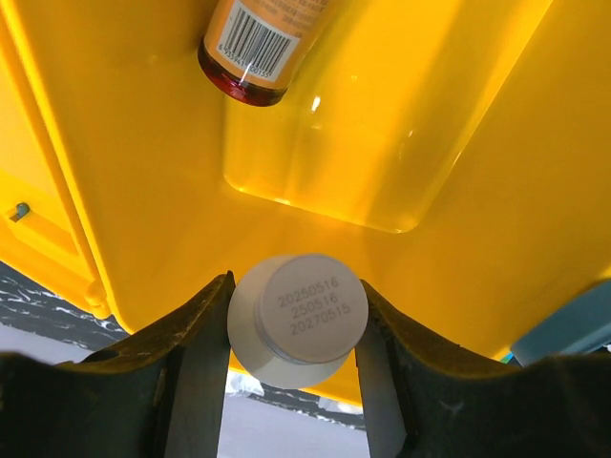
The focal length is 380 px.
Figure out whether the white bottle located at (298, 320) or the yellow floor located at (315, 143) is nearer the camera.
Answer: The white bottle.
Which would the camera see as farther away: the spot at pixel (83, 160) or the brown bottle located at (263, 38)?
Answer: The brown bottle located at (263, 38).
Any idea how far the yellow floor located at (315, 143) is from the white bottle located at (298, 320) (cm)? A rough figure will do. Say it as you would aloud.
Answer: Fifteen centimetres.
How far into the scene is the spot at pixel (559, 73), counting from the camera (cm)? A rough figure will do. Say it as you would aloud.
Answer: Fourteen centimetres.
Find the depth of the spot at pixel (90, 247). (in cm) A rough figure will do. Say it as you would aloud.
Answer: Fifteen centimetres.
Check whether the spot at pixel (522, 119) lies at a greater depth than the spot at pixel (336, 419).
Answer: No.
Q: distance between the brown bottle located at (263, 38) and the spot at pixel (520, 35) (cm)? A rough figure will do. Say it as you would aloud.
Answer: Eleven centimetres.
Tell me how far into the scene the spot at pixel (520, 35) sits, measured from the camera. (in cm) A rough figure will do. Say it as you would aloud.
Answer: Sixteen centimetres.
